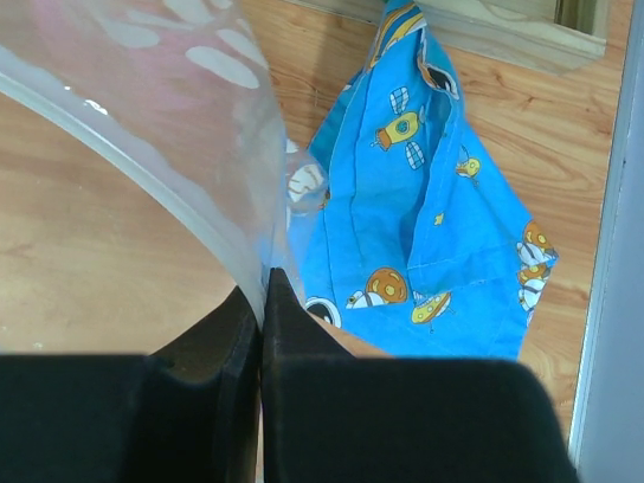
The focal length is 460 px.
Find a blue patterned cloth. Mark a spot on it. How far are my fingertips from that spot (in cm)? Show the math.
Where the fingertips would meet: at (266, 280), depth: about 14.9 cm
Blue patterned cloth: at (432, 211), depth: about 37.5 cm
Ahead = object depth - fingertip depth = 37.5 - 14.9 = 22.6 cm
Right of the fingertips: about 12.6 cm
Down from the fingertips: about -2.6 cm
Distance = sqrt(ahead^2 + right^2 + down^2) = sqrt(22.6^2 + 12.6^2 + (-2.6)^2) = 26.0 cm
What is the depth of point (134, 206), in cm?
35.4
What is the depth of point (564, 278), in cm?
44.2
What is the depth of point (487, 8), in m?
0.369
